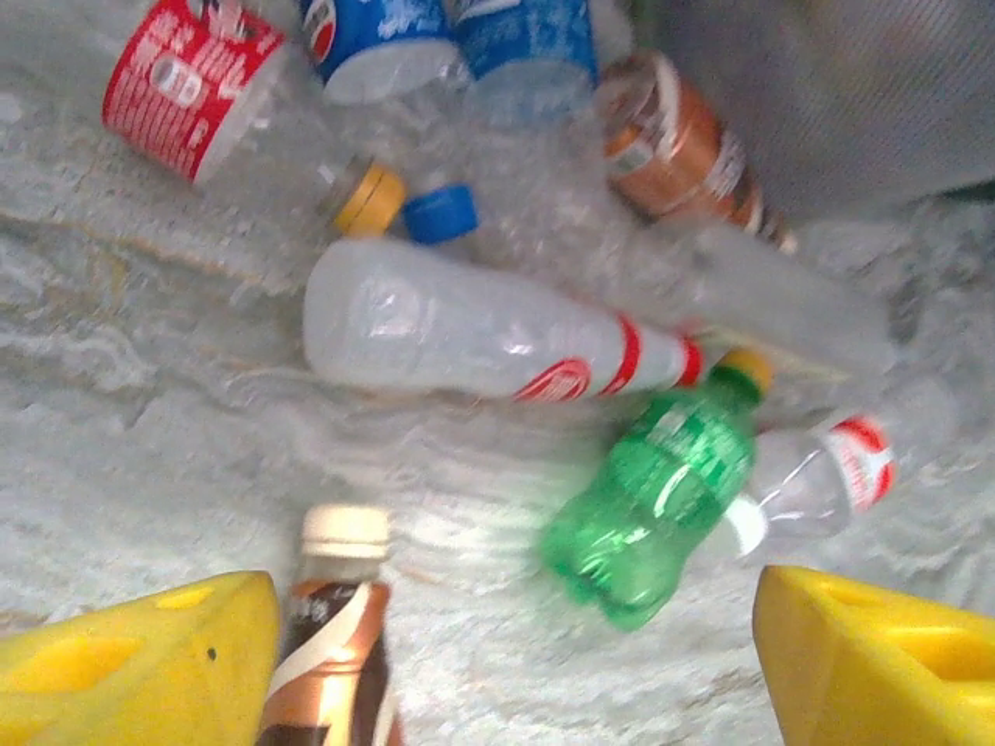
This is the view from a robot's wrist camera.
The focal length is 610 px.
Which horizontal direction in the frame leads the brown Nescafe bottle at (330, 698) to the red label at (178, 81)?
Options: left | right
left
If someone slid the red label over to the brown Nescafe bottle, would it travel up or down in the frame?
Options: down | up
down
